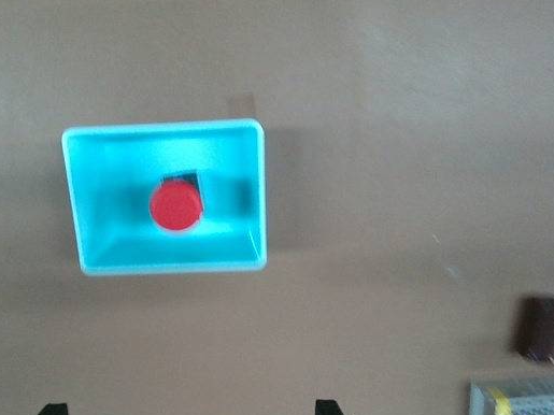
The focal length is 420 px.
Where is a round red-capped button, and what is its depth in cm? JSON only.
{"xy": [175, 200], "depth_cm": 30.1}
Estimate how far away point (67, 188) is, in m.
0.375
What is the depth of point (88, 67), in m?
0.343
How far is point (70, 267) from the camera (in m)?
0.398
